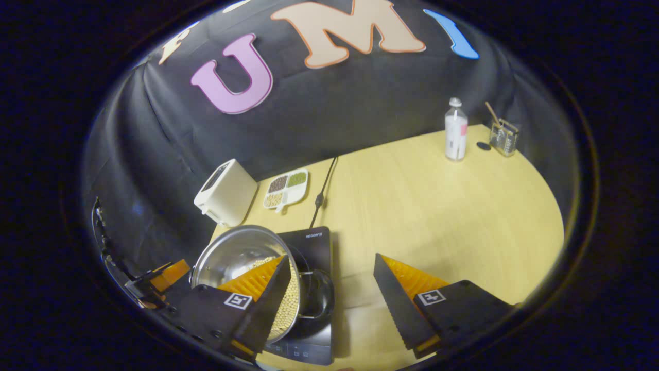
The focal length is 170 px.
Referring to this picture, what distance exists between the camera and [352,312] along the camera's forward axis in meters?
0.21

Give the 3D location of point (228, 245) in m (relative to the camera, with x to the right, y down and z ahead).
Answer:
(-0.213, 0.132, 0.282)

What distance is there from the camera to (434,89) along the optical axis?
35.6 cm

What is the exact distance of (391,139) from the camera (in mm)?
526

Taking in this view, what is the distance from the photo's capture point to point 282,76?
13.47 inches

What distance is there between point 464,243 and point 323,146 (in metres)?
0.51

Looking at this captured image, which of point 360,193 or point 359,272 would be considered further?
point 360,193

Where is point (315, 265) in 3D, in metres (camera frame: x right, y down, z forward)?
(-0.024, 0.149, 0.259)

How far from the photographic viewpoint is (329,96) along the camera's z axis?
403 mm

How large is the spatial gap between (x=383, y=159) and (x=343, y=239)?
308 millimetres

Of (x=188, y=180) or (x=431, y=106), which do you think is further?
(x=188, y=180)

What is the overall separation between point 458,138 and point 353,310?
0.49 meters

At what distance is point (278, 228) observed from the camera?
435 mm

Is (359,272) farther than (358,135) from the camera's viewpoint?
No

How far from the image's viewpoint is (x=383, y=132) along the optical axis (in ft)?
1.65

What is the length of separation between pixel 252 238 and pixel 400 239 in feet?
0.94

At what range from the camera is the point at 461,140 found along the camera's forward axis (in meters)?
0.31

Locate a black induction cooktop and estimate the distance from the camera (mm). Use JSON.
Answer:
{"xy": [314, 242], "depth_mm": 295}
